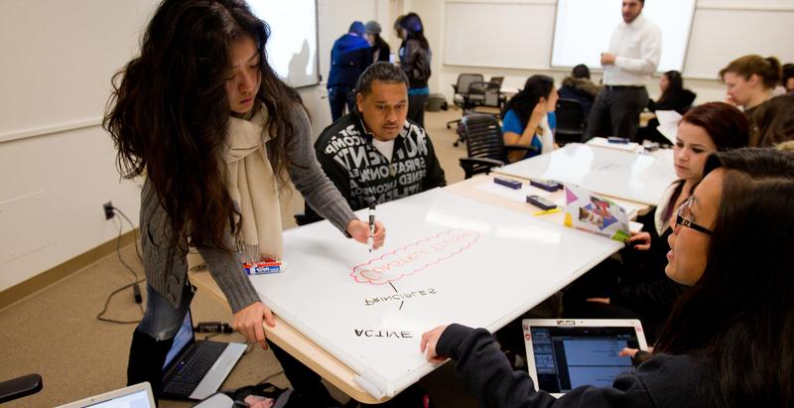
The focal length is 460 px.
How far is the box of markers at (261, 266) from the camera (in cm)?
136.4
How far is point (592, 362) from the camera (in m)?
1.258
